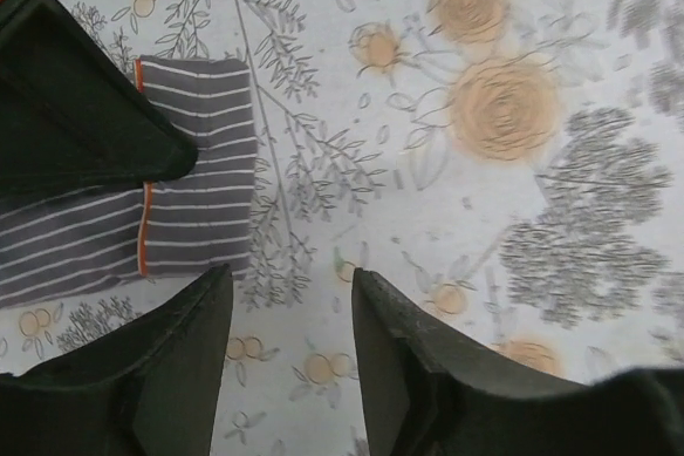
Question: How far is the grey striped underwear at (14, 252) in front of your fingers, counting only the direction they point?
Answer: 4.5 centimetres

Question: Can you confirm the grey striped underwear at (14, 252) lies to the right of the end effector?
Answer: no

